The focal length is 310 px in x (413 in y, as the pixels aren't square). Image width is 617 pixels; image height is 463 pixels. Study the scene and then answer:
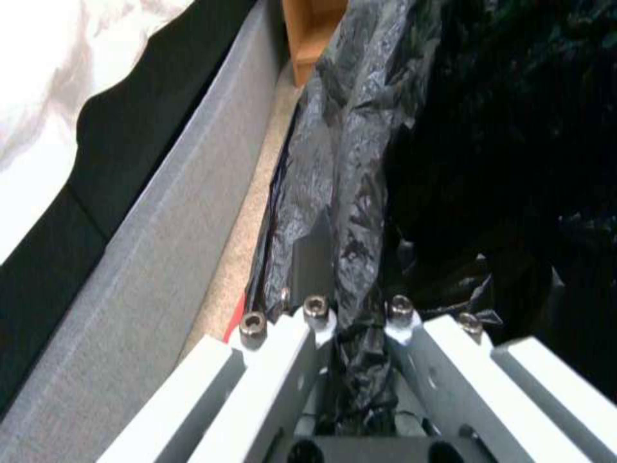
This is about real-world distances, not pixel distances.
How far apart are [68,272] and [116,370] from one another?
0.358ft

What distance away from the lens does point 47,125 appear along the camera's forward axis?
0.276 m

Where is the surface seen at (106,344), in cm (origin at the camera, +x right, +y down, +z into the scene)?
(-25.0, 10.6, 38.8)

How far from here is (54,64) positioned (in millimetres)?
276

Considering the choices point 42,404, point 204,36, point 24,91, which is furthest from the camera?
point 204,36

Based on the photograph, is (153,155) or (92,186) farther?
(153,155)

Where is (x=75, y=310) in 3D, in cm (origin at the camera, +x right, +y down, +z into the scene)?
(-27.4, 7.1, 36.8)

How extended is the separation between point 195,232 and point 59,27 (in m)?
0.302

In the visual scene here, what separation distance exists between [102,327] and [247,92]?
51.0 cm

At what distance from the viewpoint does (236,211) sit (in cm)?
68.4

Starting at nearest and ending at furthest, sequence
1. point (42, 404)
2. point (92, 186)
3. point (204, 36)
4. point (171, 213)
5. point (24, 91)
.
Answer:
point (24, 91) < point (42, 404) < point (92, 186) < point (171, 213) < point (204, 36)

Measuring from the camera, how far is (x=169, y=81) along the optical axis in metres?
0.529

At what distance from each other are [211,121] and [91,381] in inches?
14.92

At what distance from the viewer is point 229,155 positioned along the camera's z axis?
2.166 feet

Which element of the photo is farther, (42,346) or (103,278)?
(103,278)

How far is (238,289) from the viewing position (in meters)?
0.586

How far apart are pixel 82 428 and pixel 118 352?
0.234ft

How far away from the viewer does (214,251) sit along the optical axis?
603 millimetres

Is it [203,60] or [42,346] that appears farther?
[203,60]

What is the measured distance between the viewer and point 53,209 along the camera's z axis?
34.7 centimetres

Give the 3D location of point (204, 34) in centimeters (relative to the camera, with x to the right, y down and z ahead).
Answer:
(-20.7, -29.6, 62.9)

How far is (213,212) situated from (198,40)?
0.831 feet

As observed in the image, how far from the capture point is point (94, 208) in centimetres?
39.7
